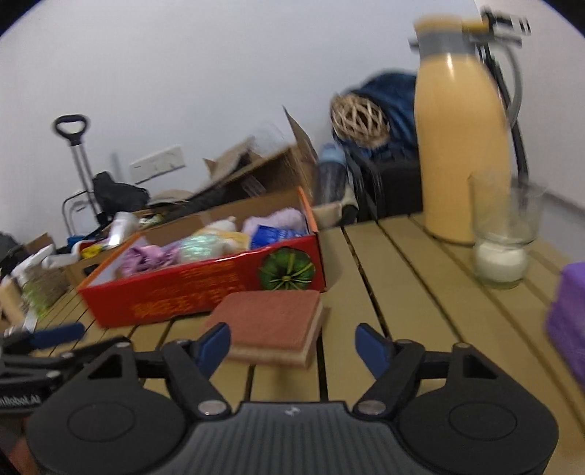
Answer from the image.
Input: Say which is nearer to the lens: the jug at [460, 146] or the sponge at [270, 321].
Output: The sponge
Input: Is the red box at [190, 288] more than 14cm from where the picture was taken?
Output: Yes
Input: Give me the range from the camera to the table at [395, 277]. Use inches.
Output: About 11.3in
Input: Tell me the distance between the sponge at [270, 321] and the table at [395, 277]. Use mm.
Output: About 151mm
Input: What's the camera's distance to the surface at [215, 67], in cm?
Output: About 77.4cm
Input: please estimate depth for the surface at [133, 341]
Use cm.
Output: About 28.0cm
